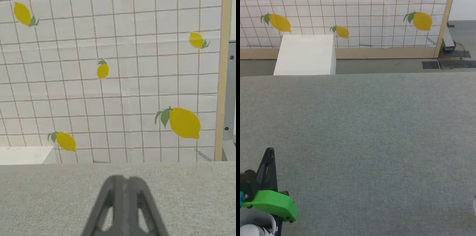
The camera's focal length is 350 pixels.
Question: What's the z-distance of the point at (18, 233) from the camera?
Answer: 0.322 meters.

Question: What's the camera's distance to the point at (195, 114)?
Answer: 0.913 meters.

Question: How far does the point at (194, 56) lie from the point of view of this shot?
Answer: 0.858 meters.

